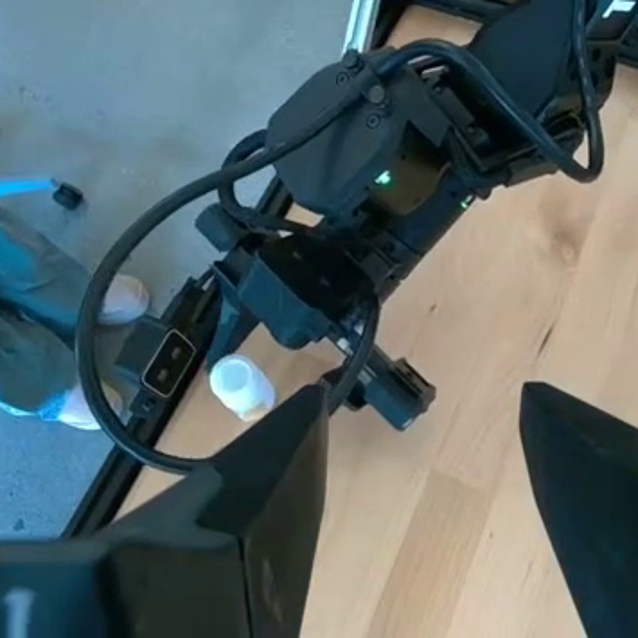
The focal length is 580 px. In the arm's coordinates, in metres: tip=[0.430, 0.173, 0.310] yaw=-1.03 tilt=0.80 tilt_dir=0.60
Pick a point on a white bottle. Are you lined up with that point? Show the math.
White bottle: at (241, 387)
Going straight down, the gripper lands at: (424, 535)
Gap right in the picture ~ -0.118 m
Gap up in the picture ~ 0.087 m
Picture right, in the arm's axes = (cos(yaw), sin(yaw)) = (cos(-1.03), sin(-1.03)) = (0.515, -0.857)
Picture up, in the arm's axes = (-sin(yaw), cos(yaw)) = (0.857, 0.515)
Move = gap right * picture right + gap up * picture up = -0.118 * (0.515, -0.857) + 0.087 * (0.857, 0.515) = (0.014, 0.146) m
New position = tip + move = (0.430, 0.173) + (0.014, 0.146) = (0.444, 0.319) m
Distance to move = sqrt(0.014**2 + 0.146**2) = 0.147 m
Lined up (within 0.02 m)? 0.147 >= 0.02, so no
